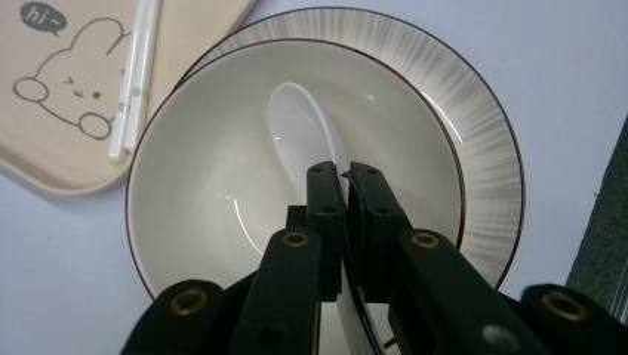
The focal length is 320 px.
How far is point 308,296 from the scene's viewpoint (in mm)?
55

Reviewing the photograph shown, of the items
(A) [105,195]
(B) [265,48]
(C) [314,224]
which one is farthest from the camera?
(A) [105,195]

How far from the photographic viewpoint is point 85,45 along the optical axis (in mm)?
199

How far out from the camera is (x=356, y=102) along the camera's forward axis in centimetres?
12.7

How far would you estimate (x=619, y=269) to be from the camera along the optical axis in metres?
0.81

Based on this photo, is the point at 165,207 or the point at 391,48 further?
the point at 391,48

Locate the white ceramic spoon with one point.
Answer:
[299,129]

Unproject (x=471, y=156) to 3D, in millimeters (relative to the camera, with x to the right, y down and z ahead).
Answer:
(85, -11, 172)

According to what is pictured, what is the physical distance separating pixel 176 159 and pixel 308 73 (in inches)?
2.46

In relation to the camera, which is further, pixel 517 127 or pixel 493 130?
pixel 517 127

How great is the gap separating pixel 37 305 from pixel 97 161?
0.08m

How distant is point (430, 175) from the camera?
126mm

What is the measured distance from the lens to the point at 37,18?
0.20 m

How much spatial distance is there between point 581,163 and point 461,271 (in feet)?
0.63

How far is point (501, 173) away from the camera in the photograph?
161 mm

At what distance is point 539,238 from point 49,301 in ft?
0.88

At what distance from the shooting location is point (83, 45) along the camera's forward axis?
0.20m

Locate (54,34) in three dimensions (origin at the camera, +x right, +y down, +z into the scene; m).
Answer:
(-0.163, -0.090, 0.201)
